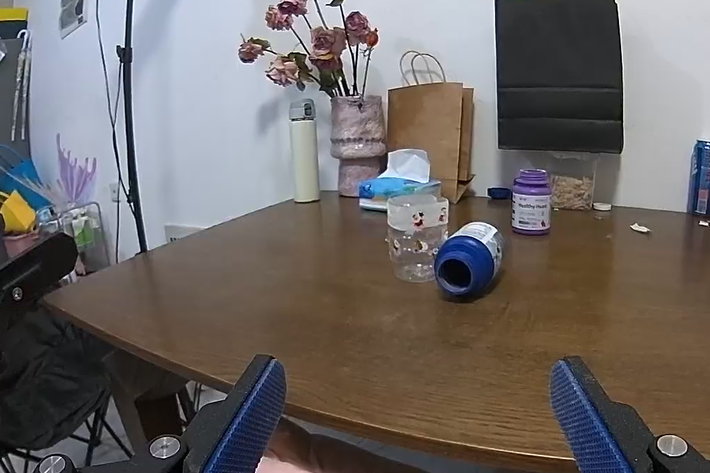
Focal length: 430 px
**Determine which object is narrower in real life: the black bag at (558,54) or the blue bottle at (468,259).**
the blue bottle

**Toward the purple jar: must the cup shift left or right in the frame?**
right

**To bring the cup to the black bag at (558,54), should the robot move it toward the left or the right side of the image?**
right

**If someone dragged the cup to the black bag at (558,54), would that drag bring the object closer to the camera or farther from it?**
farther

